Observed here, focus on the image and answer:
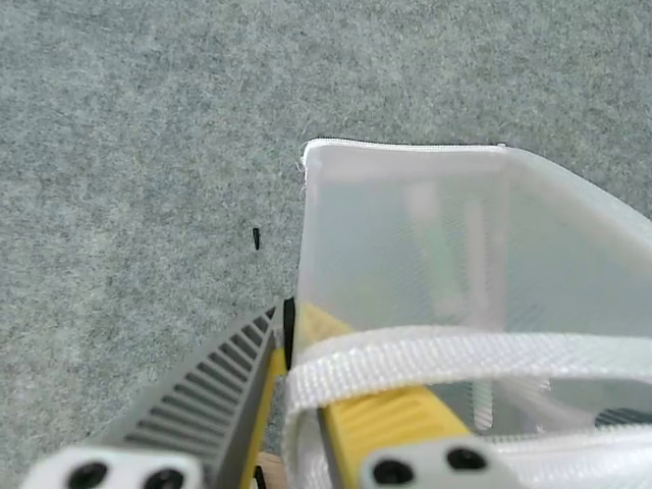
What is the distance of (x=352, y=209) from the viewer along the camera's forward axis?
20.7cm

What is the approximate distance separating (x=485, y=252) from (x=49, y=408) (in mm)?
235

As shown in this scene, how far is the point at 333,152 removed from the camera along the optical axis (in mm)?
251

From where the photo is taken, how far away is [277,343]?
9.5cm

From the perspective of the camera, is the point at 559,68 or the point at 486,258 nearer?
the point at 486,258

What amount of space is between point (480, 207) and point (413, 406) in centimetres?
16.8

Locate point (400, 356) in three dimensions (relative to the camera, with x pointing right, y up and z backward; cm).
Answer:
(1.3, -1.9, -7.9)

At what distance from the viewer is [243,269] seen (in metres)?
0.26

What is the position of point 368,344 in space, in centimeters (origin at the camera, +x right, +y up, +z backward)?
(0.8, -1.8, -8.2)

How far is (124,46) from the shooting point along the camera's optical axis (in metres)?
0.26

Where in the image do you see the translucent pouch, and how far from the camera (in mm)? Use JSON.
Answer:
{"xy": [428, 234], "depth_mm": 209}

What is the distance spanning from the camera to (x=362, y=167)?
221 millimetres

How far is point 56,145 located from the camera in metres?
0.25

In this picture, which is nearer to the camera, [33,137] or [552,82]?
[33,137]

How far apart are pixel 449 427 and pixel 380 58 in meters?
0.26

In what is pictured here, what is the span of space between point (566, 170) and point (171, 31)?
261 mm

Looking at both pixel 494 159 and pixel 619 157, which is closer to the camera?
pixel 494 159

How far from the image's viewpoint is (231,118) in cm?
26.6
